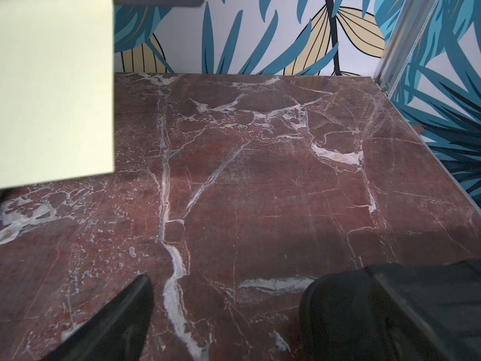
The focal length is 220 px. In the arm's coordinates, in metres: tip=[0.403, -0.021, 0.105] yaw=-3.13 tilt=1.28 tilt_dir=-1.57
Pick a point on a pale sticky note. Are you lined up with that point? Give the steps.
Pale sticky note: pixel (32, 128)
Going straight down, the gripper lands at: (254, 336)
Gap right in the image ~ -0.078 m
Gap up in the image ~ 0.022 m
Image right, in the arm's axes = (cos(yaw), sin(yaw)) = (cos(-3.13), sin(-3.13)) = (-1.000, -0.012)
Image up, in the arm's axes = (-sin(yaw), cos(yaw)) = (0.012, -1.000)
Move = gap right * image right + gap up * image up = -0.078 * (-1.000, -0.012) + 0.022 * (0.012, -1.000) = (0.078, -0.021) m
New position = tip + move = (0.403, -0.021) + (0.078, -0.021) = (0.481, -0.042) m
Length of the move = sqrt(0.078**2 + (-0.021)**2) = 0.081 m
Lined up (within 0.02 m)? 0.081 >= 0.02, so no
